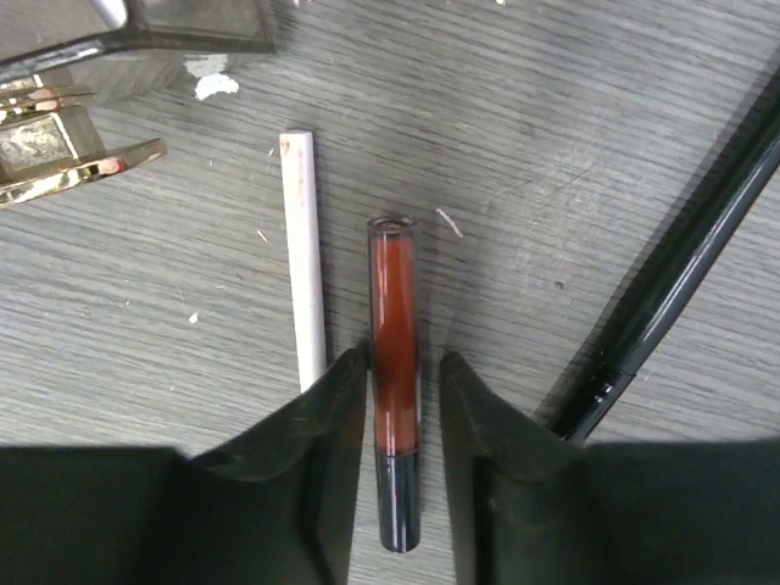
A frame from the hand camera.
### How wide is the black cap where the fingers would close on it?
Approximately 0.012 m.

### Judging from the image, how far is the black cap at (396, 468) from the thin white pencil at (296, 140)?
Approximately 0.091 m.

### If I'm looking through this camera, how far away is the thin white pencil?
Approximately 0.124 m.

